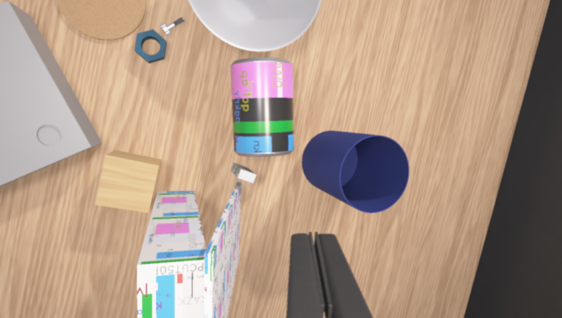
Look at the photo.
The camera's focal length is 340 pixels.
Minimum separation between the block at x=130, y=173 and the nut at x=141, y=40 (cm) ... 10.9 cm
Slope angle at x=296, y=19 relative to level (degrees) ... 58°
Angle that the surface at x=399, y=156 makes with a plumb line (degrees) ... 0°
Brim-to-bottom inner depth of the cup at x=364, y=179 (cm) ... 11.6 cm
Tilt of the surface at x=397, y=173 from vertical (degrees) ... 0°
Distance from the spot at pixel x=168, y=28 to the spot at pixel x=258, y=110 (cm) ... 14.7 cm
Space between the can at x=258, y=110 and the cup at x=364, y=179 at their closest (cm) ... 3.0 cm
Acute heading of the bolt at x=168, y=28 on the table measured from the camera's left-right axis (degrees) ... 34°
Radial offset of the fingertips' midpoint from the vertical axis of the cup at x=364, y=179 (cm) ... 16.8 cm
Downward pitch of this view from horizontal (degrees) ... 72°
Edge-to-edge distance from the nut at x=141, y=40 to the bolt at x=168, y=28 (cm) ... 0.6 cm
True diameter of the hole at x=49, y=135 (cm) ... 2.1 cm
